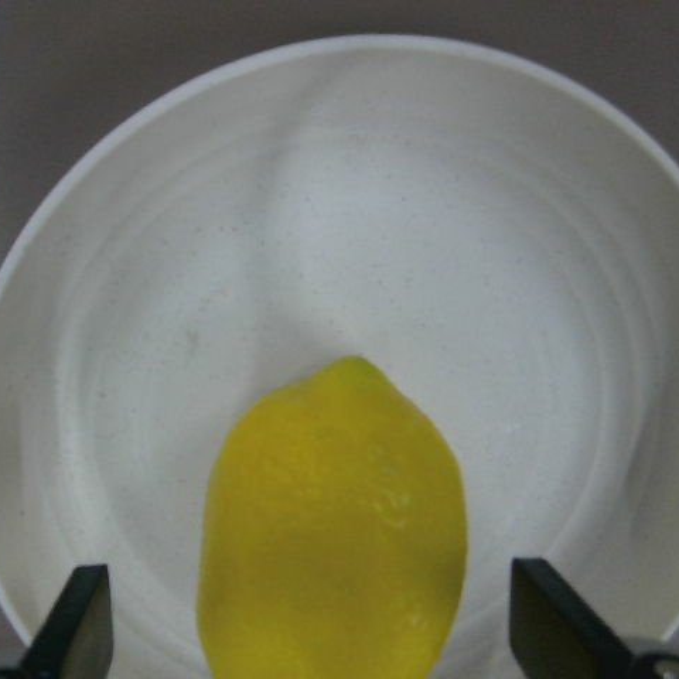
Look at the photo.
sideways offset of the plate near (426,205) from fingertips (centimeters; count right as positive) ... 3.2
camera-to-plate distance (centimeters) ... 17.2
